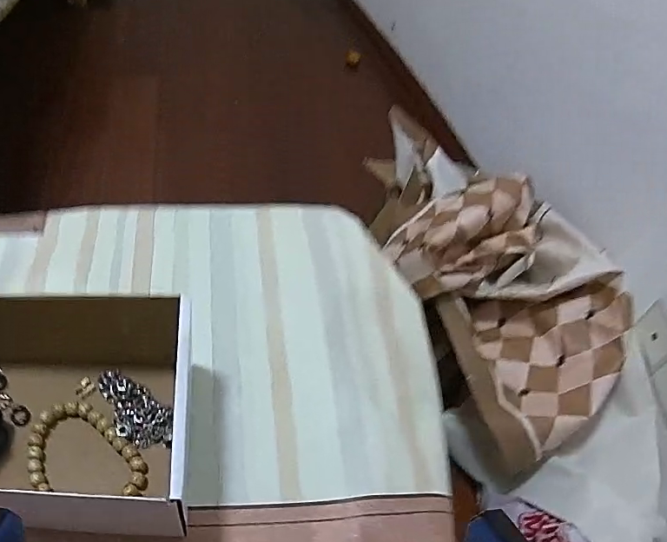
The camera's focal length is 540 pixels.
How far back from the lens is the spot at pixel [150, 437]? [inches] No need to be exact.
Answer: About 12 inches from the camera.
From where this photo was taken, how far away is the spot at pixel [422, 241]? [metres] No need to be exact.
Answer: Depth: 0.73 metres.
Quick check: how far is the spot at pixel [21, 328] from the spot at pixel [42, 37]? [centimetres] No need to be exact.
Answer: About 181 centimetres, straight-line.
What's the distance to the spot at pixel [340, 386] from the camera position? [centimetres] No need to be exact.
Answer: 34 centimetres.
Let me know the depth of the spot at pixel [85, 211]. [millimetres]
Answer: Depth: 415 millimetres.
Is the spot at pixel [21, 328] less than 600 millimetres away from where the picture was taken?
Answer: yes
